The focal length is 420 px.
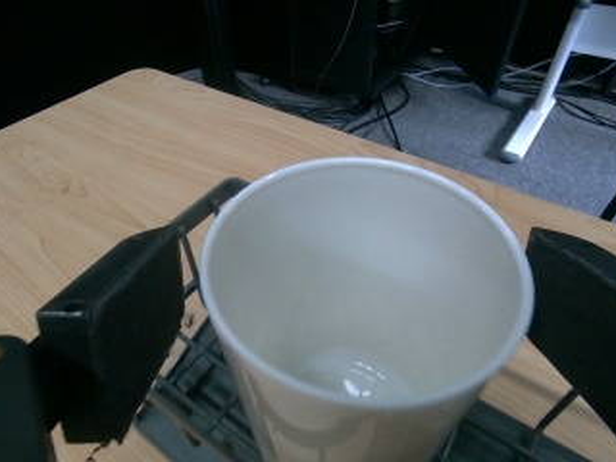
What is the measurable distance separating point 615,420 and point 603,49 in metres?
1.686

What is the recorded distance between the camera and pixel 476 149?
1444 millimetres

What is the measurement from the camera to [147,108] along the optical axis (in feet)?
1.457

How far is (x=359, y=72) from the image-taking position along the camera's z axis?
1427 mm

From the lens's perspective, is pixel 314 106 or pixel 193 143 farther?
pixel 314 106

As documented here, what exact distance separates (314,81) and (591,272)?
60.71 inches

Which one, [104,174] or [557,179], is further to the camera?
[557,179]

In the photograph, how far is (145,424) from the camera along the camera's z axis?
0.200m

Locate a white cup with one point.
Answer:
(366, 297)

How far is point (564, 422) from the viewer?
0.684 feet

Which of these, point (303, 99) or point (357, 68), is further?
point (303, 99)

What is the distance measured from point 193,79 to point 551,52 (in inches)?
55.22

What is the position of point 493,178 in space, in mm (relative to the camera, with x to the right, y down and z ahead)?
(591, -169, 1329)

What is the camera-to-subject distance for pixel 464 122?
1.573 metres

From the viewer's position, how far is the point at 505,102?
166.7 cm

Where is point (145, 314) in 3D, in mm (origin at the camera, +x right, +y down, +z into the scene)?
(-29, 15, 75)

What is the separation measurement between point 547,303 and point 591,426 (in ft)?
0.584

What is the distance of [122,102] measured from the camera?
0.454 m
